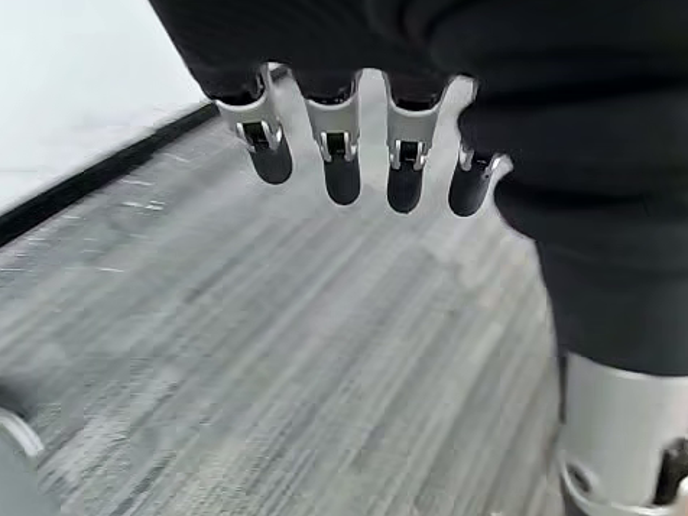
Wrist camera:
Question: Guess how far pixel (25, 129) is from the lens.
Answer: approx. 51.8 centimeters

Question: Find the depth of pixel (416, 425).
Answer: approx. 72.0 centimeters

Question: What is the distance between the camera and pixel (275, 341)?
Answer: approx. 67.2 centimeters

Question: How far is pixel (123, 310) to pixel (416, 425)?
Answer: approx. 47.1 centimeters

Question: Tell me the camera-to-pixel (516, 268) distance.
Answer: approx. 99.1 centimeters

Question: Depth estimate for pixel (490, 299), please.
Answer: approx. 91.5 centimeters

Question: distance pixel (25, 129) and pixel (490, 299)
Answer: approx. 78.2 centimeters

